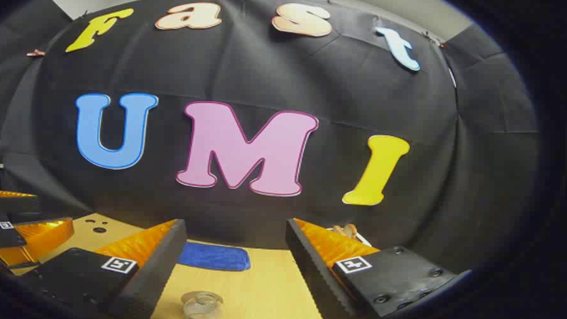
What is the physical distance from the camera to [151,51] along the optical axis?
1.503ft

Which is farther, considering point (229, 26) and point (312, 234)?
point (229, 26)

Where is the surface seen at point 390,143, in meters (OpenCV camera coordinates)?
(0.409, -0.063, 0.686)

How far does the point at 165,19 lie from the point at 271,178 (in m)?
0.732

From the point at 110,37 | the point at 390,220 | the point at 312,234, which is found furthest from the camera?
the point at 390,220

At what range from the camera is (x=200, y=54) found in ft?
1.644

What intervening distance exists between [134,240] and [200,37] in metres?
0.660

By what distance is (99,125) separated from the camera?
1.449ft

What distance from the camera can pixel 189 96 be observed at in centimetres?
52.4

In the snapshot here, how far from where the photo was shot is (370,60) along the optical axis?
0.610m

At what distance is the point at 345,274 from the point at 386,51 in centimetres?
85.1

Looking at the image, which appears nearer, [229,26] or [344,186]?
[229,26]

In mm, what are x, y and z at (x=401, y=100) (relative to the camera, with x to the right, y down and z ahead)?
(480, -244, 664)

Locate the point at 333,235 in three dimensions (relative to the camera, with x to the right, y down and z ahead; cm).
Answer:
(3.6, 5.7, 12.5)

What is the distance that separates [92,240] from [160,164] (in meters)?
0.455

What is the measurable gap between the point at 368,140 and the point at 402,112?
0.212m

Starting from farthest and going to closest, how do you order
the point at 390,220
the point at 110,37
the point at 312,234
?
the point at 390,220 → the point at 110,37 → the point at 312,234

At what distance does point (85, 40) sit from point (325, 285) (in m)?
0.976

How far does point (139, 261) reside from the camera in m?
0.069

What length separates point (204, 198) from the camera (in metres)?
0.606

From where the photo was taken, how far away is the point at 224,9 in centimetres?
48.4

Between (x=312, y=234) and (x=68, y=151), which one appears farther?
(x=68, y=151)

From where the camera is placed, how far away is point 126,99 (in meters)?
0.468
